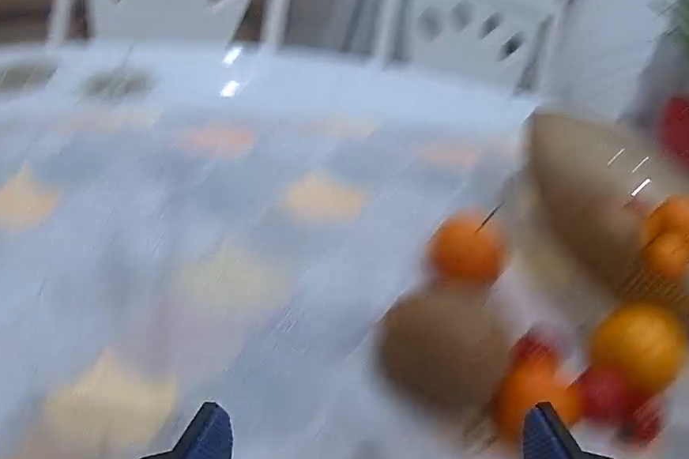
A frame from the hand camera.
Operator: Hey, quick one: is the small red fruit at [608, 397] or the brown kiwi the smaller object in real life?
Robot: small red fruit
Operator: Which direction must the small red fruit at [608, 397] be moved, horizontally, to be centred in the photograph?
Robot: left
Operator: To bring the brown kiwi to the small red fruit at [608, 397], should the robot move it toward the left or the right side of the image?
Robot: right
